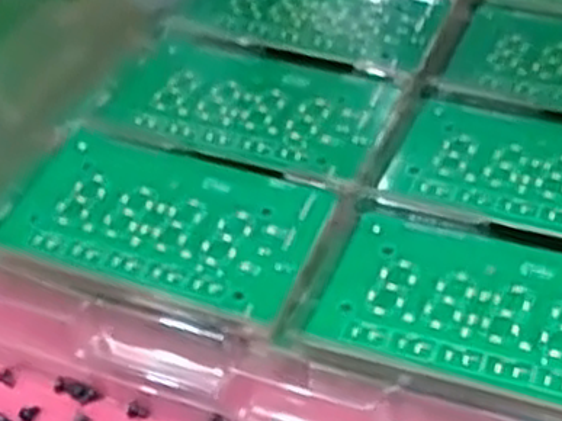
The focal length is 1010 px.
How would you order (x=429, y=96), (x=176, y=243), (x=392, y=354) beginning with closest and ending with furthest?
(x=392, y=354) < (x=176, y=243) < (x=429, y=96)

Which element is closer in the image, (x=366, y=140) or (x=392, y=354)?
(x=392, y=354)

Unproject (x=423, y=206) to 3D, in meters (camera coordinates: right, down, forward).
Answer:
(0.050, -0.001, 0.352)

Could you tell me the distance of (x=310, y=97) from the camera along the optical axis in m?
0.403

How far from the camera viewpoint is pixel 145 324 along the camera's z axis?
1.084ft

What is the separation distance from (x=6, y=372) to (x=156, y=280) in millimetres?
59

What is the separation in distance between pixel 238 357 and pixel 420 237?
7.5 centimetres

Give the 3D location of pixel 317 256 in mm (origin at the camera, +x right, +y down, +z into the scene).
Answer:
(12, 15, 338)

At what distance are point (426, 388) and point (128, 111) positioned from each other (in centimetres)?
17.5

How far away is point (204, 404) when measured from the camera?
322 mm

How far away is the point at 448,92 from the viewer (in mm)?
400

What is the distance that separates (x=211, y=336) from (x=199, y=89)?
12.4cm

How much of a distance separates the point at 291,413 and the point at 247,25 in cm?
19.1

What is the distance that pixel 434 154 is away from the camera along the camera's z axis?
371mm

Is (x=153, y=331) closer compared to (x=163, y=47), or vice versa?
(x=153, y=331)

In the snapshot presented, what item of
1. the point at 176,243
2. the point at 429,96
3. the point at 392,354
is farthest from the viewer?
the point at 429,96

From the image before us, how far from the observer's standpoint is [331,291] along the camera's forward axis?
0.328 m

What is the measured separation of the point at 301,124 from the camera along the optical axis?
0.392 m

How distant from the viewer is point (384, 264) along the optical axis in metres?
0.335

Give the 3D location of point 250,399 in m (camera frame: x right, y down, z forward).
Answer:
(-0.010, 0.060, 0.319)

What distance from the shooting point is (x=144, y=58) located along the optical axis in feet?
1.403

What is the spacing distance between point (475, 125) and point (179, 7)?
148mm

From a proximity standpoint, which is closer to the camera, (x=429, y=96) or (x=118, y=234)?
(x=118, y=234)
